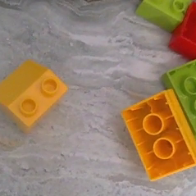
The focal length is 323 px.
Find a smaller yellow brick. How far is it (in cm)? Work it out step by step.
Pixel: (28, 93)
Opposite edges: (9, 111), (50, 70)
Span in pixels = sqrt((50 - 9)^2 + (111 - 70)^2) = 58 px
Real span ≈ 3.2 cm
Depth = focal length * real span / span in pixels = 323 * 3.2 / 58 = 17.8 cm
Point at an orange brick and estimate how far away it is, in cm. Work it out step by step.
Pixel: (160, 135)
Opposite edges: (146, 99), (177, 171)
Span in pixels = sqrt((177 - 146)^2 + (171 - 99)^2) = 78 px
Real span ≈ 4.8 cm
Depth = focal length * real span / span in pixels = 323 * 4.8 / 78 = 19.9 cm
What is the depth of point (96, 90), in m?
0.217
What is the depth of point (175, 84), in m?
0.227
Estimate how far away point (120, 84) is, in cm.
22.3
